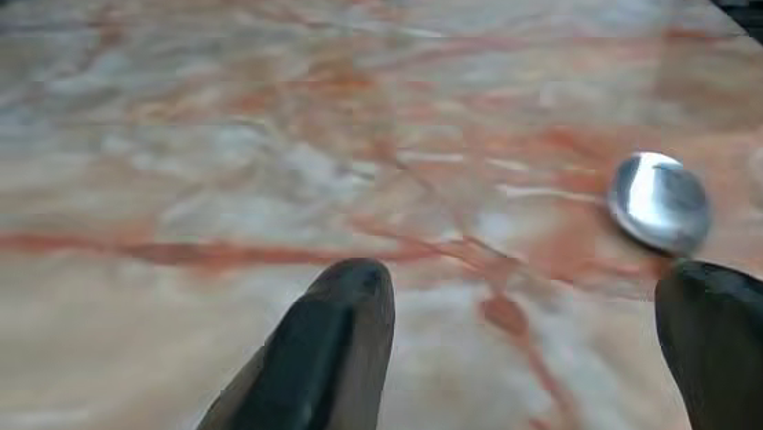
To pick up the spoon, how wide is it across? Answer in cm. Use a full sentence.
A gripper closing on the spoon needs an opening of about 4.1cm.

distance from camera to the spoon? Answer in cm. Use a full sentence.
The spoon has a depth from the camera of 22.3cm.

